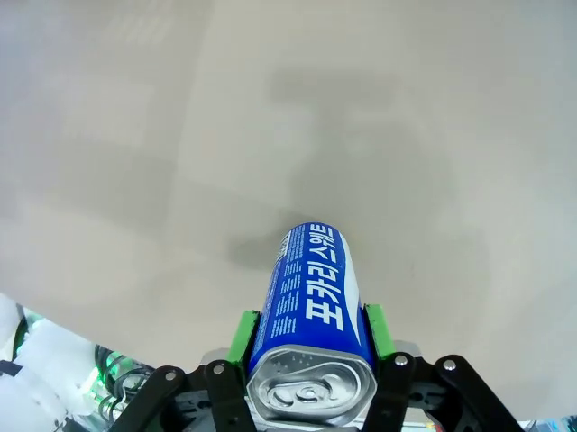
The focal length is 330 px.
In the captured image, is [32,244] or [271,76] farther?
[32,244]

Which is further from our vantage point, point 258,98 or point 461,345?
point 461,345

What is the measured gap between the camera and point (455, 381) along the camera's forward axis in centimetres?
8.8

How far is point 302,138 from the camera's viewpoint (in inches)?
7.93

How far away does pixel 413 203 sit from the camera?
212 millimetres

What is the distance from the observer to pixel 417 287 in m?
0.235

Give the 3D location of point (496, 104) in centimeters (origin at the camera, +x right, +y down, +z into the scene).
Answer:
(13.9, -8.2, 18.3)

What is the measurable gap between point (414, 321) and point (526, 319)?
0.397ft

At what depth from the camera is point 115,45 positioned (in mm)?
182

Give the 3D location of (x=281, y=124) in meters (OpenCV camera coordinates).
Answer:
(-0.007, -0.063, 0.199)

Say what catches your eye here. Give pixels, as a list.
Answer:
- blue can [311,307]

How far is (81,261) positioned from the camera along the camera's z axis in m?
0.245

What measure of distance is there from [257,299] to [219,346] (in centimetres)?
6.4

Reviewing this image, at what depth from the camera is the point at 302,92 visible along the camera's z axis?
191 mm

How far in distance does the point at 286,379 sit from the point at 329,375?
1.4 centimetres

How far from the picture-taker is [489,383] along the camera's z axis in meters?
0.277

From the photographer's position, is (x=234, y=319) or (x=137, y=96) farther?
(x=234, y=319)

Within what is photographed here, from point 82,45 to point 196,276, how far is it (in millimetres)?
202
